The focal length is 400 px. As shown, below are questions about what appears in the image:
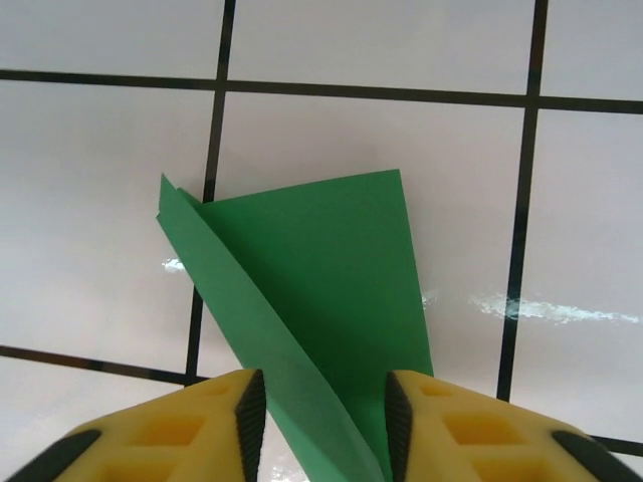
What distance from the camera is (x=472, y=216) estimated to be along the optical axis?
0.122 m

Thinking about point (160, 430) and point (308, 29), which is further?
point (308, 29)

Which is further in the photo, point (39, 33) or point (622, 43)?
point (39, 33)

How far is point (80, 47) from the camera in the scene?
14.1cm

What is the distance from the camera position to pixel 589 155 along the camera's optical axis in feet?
0.387

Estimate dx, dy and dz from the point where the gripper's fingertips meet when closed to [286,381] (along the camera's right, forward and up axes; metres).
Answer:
(-0.011, 0.022, -0.006)

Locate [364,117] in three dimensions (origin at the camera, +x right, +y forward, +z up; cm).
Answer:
(1.4, 12.7, 4.0)

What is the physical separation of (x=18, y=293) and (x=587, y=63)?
0.204 meters

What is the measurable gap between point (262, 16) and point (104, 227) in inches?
3.55

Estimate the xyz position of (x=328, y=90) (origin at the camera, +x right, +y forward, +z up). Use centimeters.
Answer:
(0.3, 12.9, 5.0)

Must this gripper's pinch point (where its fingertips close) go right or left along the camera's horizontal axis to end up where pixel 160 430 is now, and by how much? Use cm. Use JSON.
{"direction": "left", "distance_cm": 3.0}

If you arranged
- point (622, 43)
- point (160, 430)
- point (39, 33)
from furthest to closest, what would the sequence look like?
point (39, 33), point (622, 43), point (160, 430)

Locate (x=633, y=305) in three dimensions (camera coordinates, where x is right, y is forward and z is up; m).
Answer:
(0.092, 0.116, -0.018)

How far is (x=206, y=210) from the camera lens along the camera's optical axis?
0.429 ft

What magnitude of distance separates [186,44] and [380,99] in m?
0.070

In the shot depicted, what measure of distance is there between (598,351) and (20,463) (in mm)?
197

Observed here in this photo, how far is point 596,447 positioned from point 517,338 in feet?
0.205

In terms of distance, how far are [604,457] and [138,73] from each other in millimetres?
160

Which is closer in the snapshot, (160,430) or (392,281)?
(160,430)

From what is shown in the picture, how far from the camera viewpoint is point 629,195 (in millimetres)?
116

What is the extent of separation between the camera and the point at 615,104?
4.62 inches

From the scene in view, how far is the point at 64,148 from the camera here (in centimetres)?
14.1

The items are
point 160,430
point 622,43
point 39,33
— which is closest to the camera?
point 160,430

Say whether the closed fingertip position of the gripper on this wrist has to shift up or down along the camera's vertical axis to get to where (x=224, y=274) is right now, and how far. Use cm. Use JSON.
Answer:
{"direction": "up", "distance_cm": 2.5}

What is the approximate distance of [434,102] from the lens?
0.408ft

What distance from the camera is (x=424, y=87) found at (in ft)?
0.409

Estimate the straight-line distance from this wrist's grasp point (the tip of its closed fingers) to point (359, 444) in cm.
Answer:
3.2
